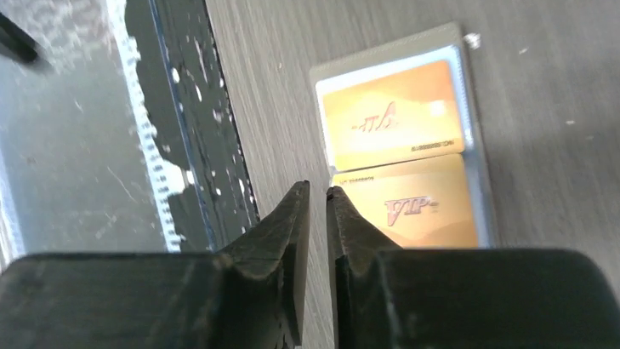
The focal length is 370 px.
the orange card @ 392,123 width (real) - 5 cm
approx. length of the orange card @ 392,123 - 9 cm
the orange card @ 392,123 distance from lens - 23 cm
